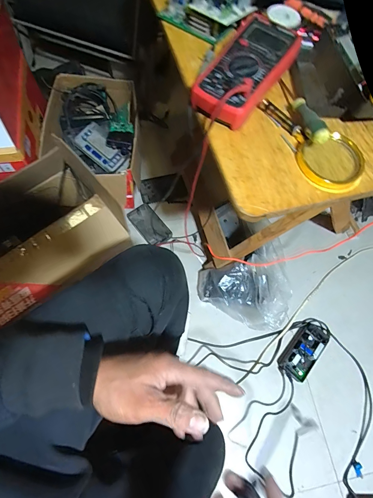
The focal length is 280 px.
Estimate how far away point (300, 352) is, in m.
0.797
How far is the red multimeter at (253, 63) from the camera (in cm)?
41.7
